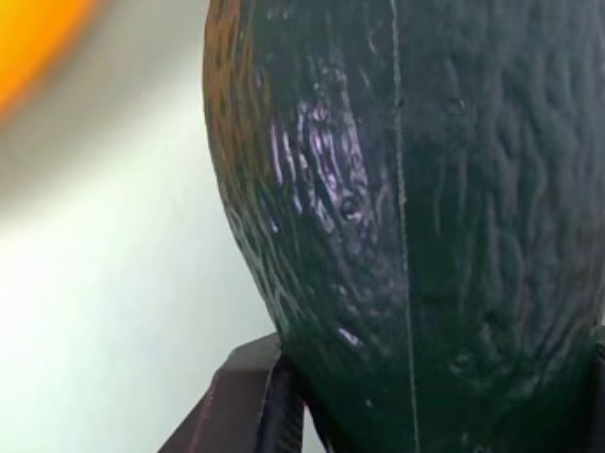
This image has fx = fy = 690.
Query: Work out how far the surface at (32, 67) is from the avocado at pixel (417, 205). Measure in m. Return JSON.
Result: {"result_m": 0.096}
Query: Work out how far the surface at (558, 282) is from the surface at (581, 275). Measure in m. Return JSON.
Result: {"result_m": 0.003}
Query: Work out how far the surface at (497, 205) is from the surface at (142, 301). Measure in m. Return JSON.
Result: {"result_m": 0.087}
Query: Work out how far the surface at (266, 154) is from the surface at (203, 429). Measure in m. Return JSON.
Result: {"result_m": 0.028}
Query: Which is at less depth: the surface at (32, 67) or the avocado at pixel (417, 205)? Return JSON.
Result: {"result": "avocado at pixel (417, 205)"}
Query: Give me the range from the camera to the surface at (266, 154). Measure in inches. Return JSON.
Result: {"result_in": 2.7}
